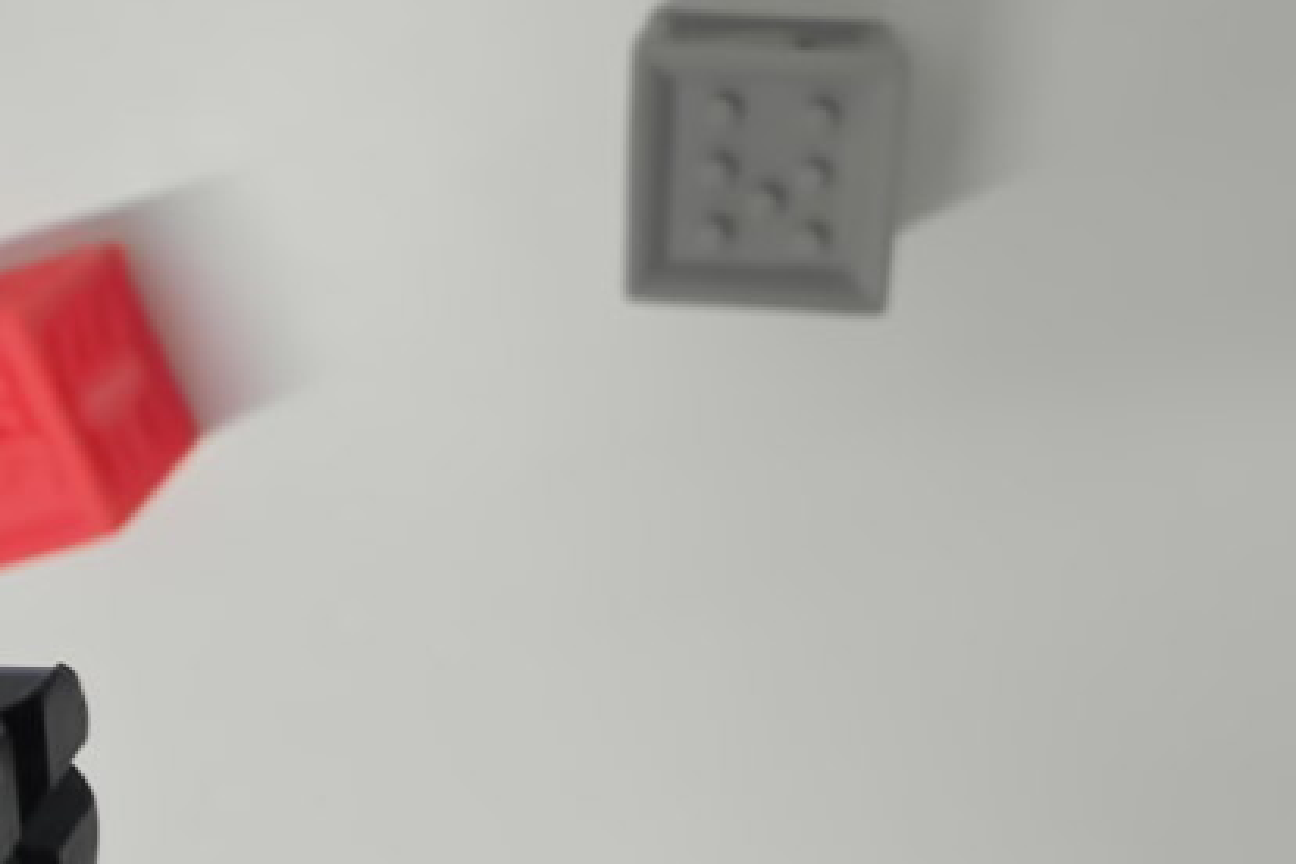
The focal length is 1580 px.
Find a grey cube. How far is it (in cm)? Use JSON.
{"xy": [765, 139], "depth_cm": 31.9}
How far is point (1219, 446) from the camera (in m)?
0.389
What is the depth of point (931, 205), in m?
0.373
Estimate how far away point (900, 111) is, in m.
0.313
